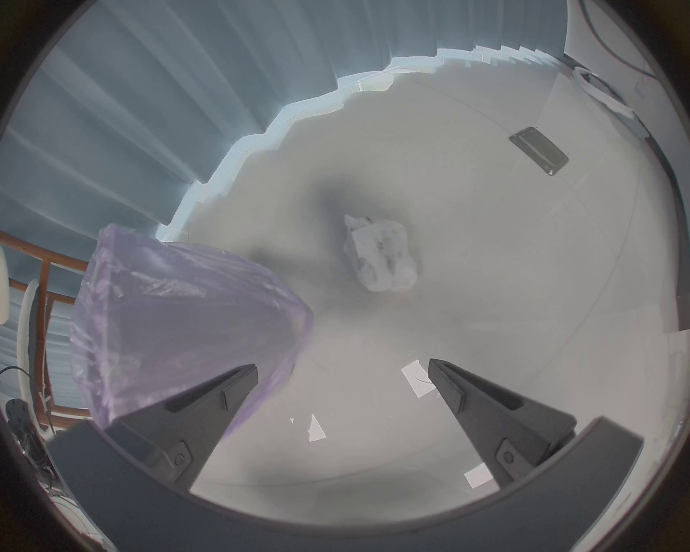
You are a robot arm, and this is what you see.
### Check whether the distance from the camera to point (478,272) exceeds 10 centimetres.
Yes

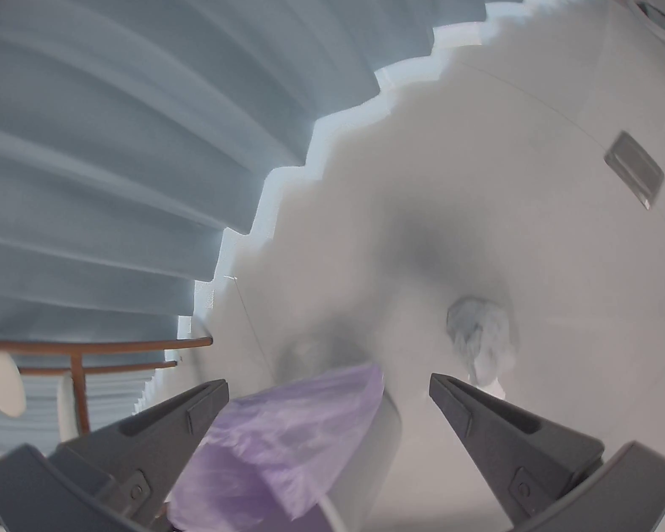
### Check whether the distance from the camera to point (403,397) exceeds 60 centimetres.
No

